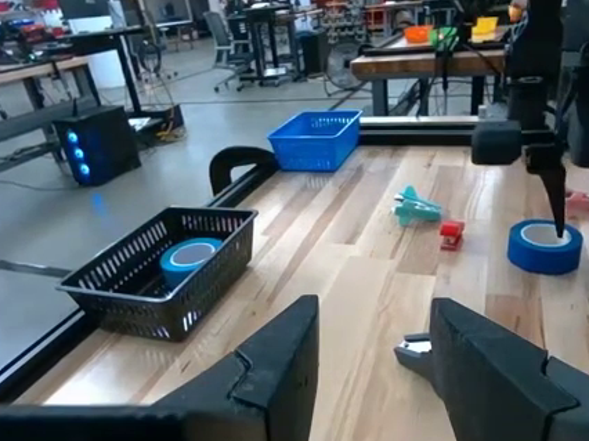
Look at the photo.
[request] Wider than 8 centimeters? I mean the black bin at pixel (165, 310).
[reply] yep
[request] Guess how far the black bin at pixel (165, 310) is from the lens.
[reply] 339 millimeters
